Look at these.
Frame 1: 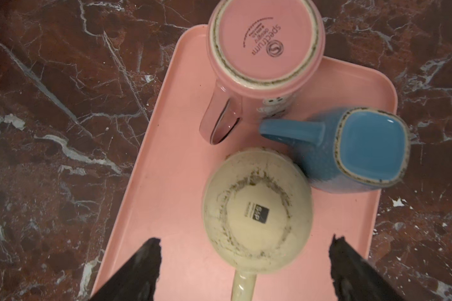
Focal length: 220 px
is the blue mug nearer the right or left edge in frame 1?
Right
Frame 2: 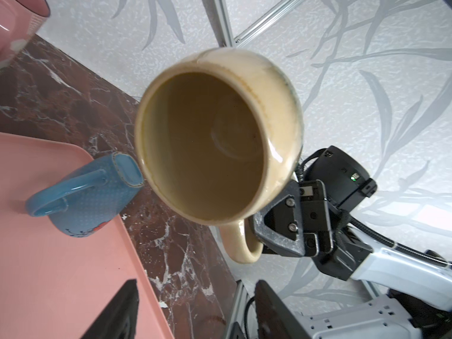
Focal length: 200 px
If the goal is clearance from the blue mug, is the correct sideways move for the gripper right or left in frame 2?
Right
